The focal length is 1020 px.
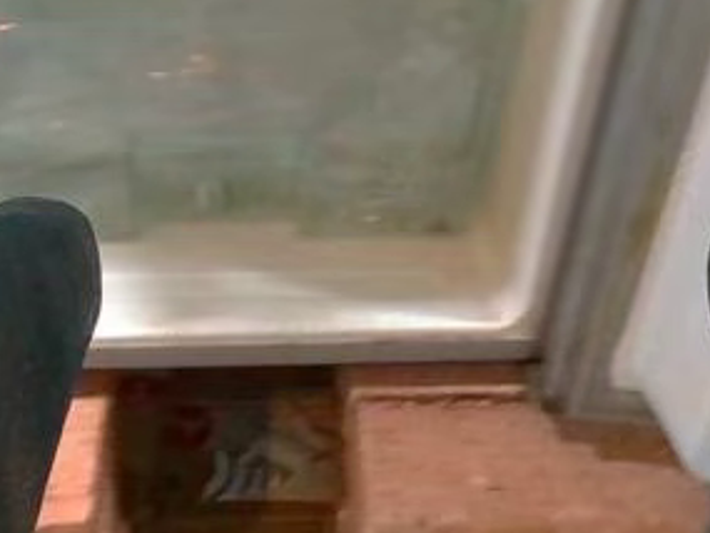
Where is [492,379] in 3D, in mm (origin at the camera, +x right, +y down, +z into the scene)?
(88, 72, 661)

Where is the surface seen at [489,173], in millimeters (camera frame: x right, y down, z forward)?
(87, -61, 657)

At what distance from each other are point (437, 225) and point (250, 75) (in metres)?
0.17

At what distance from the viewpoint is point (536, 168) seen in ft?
1.89

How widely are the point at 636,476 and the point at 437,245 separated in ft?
0.63

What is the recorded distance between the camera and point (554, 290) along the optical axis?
1.941 feet

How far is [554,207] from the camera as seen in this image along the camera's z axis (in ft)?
1.85

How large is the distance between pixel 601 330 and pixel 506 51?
175mm

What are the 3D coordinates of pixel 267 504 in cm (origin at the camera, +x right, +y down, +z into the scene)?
(-6.9, 18.6, 81.4)

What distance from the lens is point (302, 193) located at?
66.2 cm

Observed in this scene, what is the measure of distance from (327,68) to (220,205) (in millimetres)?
122

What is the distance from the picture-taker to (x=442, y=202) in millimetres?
678

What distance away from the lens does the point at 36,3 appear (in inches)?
21.55

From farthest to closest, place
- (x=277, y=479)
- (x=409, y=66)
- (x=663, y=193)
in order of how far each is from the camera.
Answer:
1. (x=277, y=479)
2. (x=409, y=66)
3. (x=663, y=193)

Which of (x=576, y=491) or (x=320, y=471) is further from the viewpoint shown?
(x=320, y=471)

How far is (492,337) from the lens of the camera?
24.94 inches

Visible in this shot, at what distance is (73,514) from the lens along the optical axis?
22.70 inches

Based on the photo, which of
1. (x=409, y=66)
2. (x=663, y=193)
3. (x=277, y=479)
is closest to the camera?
(x=663, y=193)

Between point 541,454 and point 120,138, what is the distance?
32.0 cm

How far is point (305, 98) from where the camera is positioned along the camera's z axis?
2.012 feet

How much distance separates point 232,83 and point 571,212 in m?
0.21

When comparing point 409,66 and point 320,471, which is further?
point 320,471
